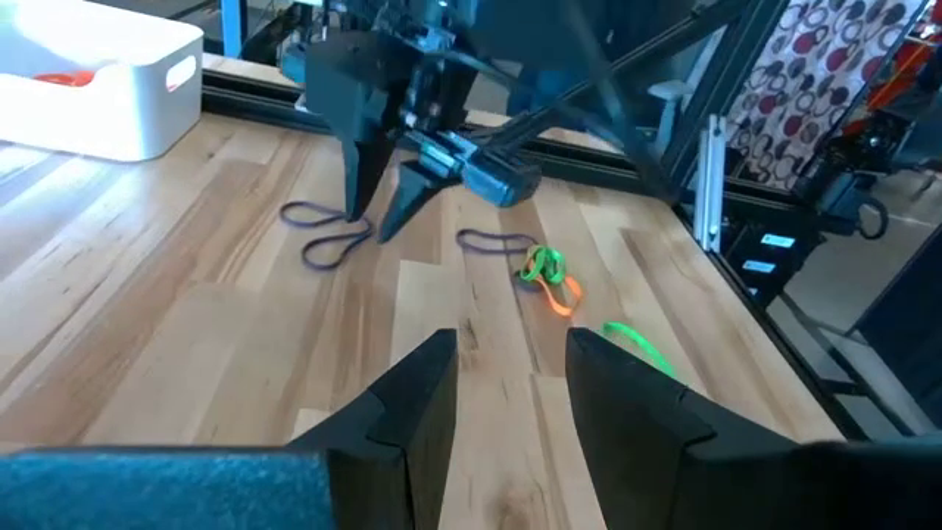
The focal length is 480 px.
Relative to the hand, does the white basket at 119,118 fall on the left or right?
Left.
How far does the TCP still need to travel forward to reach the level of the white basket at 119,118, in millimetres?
282 millimetres.
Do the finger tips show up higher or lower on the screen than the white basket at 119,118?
Lower.
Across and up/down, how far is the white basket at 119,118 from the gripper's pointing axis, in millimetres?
Left 283 millimetres, then up 41 millimetres.
